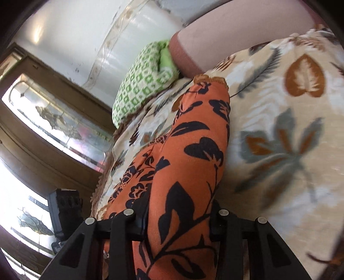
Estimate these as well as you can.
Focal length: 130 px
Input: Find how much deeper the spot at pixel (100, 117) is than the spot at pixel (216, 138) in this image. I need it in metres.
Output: approx. 0.980 m
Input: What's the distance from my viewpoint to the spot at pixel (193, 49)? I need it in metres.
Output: approx. 0.401 m
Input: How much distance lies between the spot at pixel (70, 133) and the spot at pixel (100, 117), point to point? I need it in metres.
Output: approx. 0.330 m
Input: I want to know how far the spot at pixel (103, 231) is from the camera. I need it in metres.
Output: approx. 0.061 m
